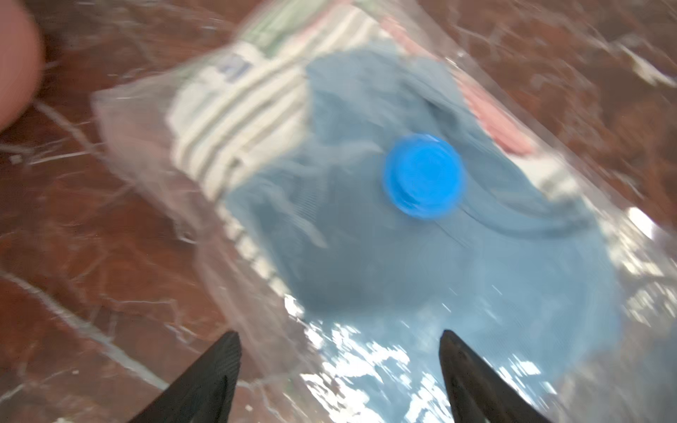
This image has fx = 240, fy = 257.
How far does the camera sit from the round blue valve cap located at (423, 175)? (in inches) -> 6.0 in
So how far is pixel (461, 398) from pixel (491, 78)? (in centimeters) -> 25.9 cm
